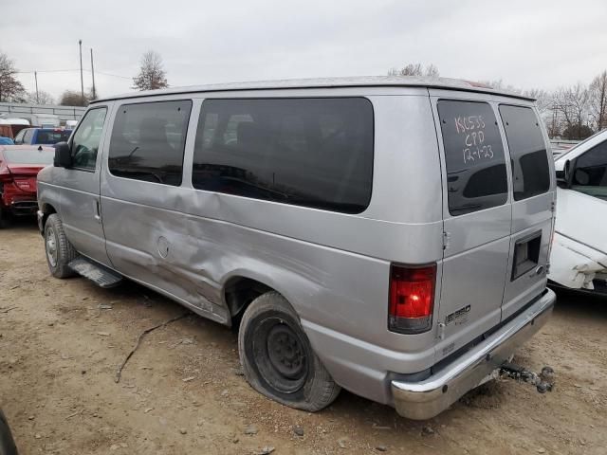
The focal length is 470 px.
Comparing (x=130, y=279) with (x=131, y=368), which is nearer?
(x=131, y=368)

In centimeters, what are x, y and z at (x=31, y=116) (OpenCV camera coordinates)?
(-2163, -887, 3759)

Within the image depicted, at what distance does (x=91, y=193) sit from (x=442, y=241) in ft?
11.6

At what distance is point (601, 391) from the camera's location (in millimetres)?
3479

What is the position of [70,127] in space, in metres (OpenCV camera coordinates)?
(-10.89, -4.68, 22.09)

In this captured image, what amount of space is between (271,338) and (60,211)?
3.38 meters

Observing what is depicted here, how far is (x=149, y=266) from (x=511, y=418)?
2.95 metres

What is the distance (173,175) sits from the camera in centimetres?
355

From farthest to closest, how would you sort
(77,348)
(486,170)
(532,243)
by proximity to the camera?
(77,348), (532,243), (486,170)

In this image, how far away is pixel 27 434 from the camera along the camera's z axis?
288 centimetres

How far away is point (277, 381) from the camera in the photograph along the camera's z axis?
126 inches

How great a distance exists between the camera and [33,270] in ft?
19.8

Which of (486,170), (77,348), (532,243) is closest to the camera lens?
(486,170)

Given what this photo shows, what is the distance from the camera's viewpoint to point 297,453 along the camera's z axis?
8.96 ft

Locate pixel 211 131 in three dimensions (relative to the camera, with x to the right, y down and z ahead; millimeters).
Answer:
(-641, -674, 3307)

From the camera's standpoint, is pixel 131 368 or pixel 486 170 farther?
pixel 131 368

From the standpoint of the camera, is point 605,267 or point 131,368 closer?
point 131,368

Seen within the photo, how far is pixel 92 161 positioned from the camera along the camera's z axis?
4.54 meters

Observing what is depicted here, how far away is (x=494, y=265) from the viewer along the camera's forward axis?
109 inches

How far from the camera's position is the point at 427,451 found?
275cm

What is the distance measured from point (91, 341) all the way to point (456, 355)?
9.97ft

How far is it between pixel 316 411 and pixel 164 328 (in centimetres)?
189

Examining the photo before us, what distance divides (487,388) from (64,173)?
178 inches
